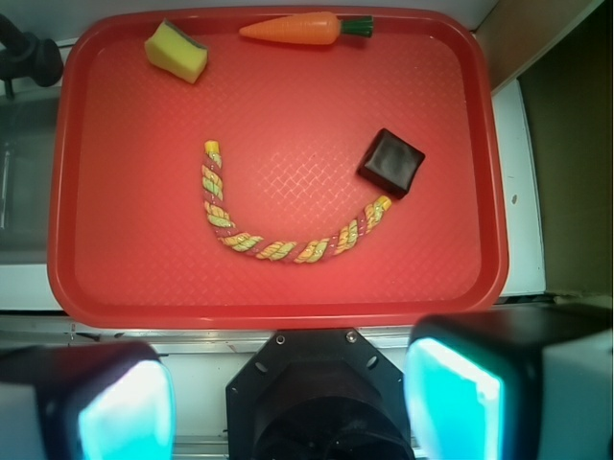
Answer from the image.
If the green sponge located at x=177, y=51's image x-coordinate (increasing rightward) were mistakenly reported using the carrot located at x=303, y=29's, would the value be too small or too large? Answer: Too large
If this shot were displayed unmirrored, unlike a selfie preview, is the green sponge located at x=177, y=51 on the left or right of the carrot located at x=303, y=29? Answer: Left
